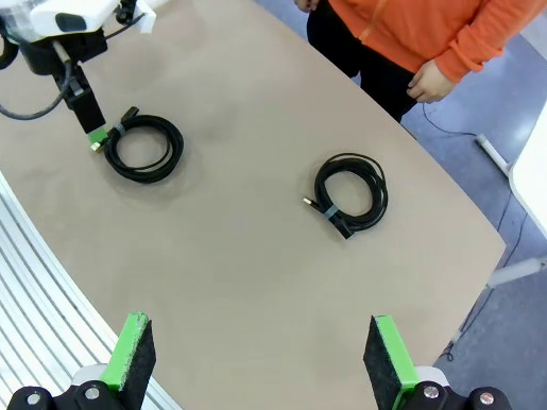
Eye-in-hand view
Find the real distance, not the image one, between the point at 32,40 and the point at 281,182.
16.2 inches
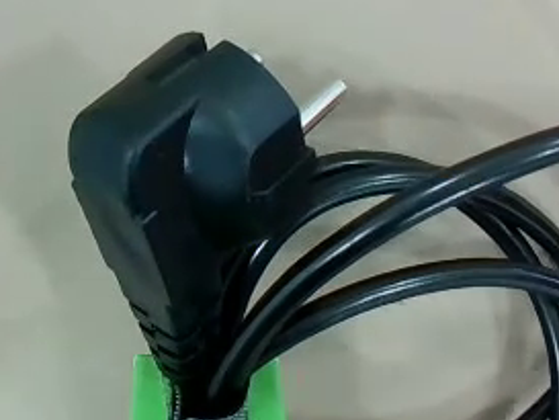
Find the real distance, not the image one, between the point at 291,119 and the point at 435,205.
1.4 inches
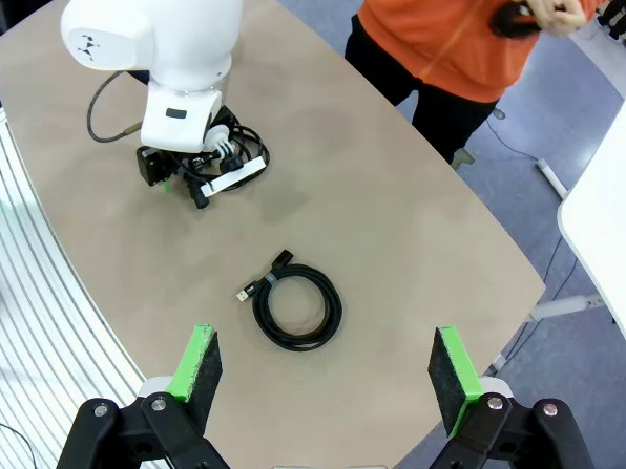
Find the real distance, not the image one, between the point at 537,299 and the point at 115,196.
29.0 inches
